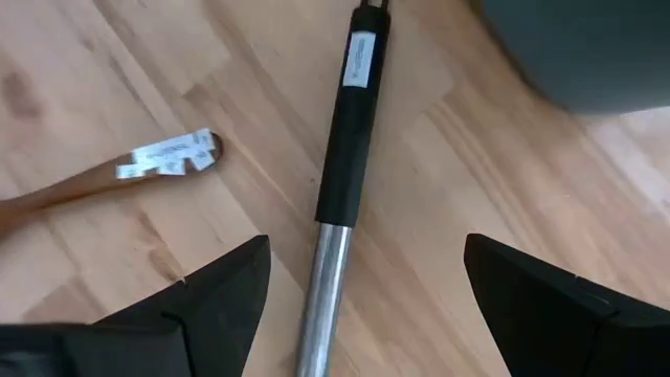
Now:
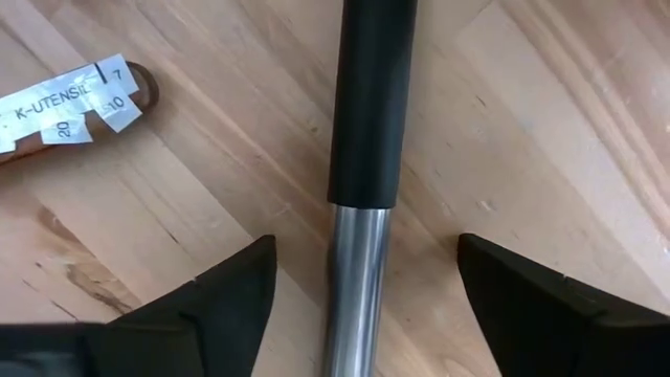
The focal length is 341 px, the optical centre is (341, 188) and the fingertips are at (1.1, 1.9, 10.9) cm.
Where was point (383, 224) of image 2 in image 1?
[348, 237]
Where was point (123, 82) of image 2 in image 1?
[206, 143]
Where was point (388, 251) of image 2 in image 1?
[350, 256]
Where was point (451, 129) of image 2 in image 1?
[396, 186]
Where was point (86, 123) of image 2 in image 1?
[184, 164]
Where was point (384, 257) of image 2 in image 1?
[347, 258]
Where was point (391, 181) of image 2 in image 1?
[352, 213]
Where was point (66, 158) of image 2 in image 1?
[166, 185]
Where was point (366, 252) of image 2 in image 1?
[336, 253]
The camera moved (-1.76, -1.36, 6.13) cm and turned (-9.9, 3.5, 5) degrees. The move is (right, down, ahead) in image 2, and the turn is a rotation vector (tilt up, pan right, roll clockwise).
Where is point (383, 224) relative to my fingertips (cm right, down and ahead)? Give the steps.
In image 1: (348, 237)
Lens distortion: small
With the camera's turn undone = (348, 237) rotated by (9.9, -3.5, -5) degrees = (329, 178)
Parallax in x = 329 - 383 = -54 px
Pixels from centre = 329 - 341 = -12 px
Depth = (focal length * move right - pixels from centre * move ahead) / parallax = (341 * (-1.76) - (-12) * 6.13) / (-54) = (-600.16 - (-73.56)) / (-54) = -526.6 / (-54) = 9.8 cm
Right of the camera = (x - centre x) * depth / focal length = (383 - 341) * 9.8 / 341 = 1.2 cm
Down from the camera = (y - centre y) * depth / focal length = (224 - 188) * 9.8 / 341 = 1.0 cm
Offset = (right, down, depth) - fingertips = (1.2, 1.0, 9.8) - (1.1, 1.9, 10.9) = (0.1, -0.9, -1.1) cm
Would closing now pinch that exact spot? maybe
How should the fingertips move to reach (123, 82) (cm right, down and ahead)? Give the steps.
In image 1: (206, 143)
Lens distortion: small
With the camera's turn undone = (206, 143) rotated by (9.9, -3.5, -5) degrees = (169, 93)
Parallax in x = 169 - 123 = 46 px
Pixels from centre = 169 - 341 = -172 px
Depth = (focal length * move right - pixels from centre * move ahead) / parallax = (341 * (-1.76) - (-172) * 6.13) / 46 = (-600.16 - (-1054.36)) / 46 = 454.2 / 46 = 9.9 cm
Right of the camera ≈ -6.5 cm
Down from the camera ≈ -3.1 cm
Offset = (right, down, depth) - fingertips = (-6.5, -3.1, 9.9) - (1.1, 1.9, 10.9) = (-7.6, -5.0, -1.0) cm
Would closing now pinch that exact spot? no
